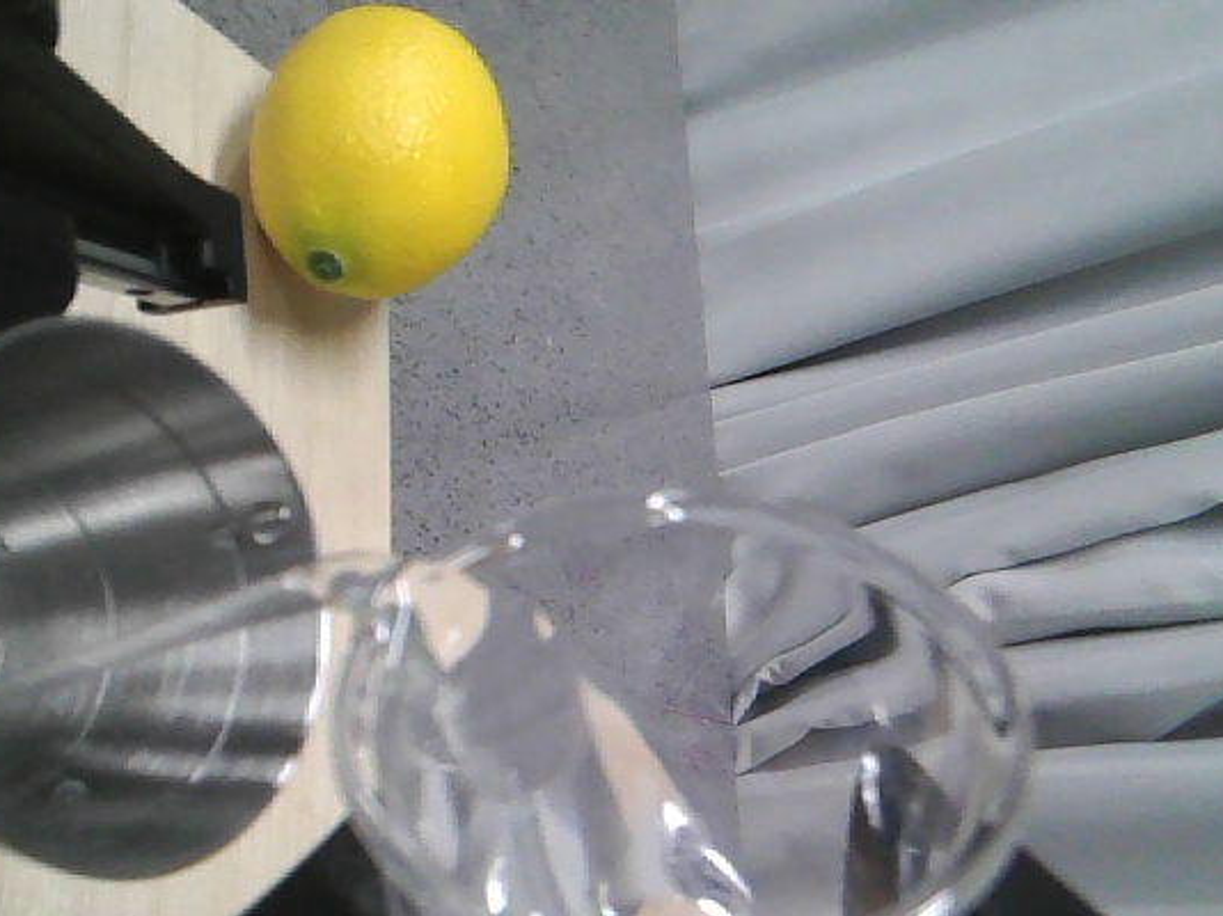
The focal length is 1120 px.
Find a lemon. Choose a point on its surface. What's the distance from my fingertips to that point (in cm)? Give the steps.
Where the fingertips would meet: at (678, 829), depth: about 11.7 cm
Lemon: at (381, 159), depth: about 26.8 cm
Ahead = object depth - fingertip depth = 26.8 - 11.7 = 15.1 cm
Right of the fingertips: about -7.0 cm
Down from the fingertips: about -11.9 cm
Distance = sqrt(ahead^2 + right^2 + down^2) = sqrt(15.1^2 + (-7.0)^2 + (-11.9)^2) = 20.5 cm
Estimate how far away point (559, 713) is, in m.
0.099
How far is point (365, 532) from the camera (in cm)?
32.0
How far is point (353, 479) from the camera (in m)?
0.319
